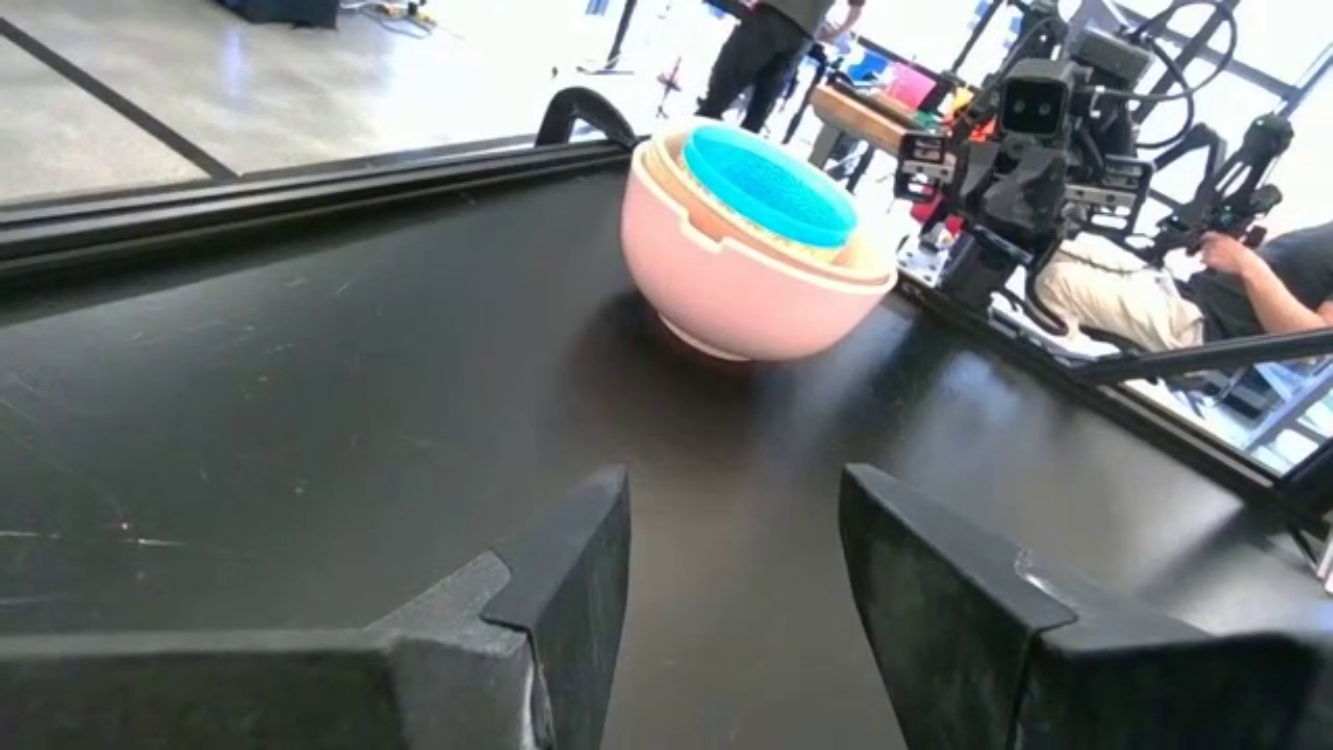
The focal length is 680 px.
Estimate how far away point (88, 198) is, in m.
0.30
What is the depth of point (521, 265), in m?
0.45
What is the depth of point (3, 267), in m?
0.27
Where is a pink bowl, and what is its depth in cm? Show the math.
Position in the image: (752, 309)
Edges: (621, 217), (841, 335)
Size in the image = √((841 − 621)² + (335 − 217)²) = 250 px
True size ≈ 15.2 cm
Depth = focal length × true size ÷ size in the image = 680 × 15.2 ÷ 250 = 41.3 cm
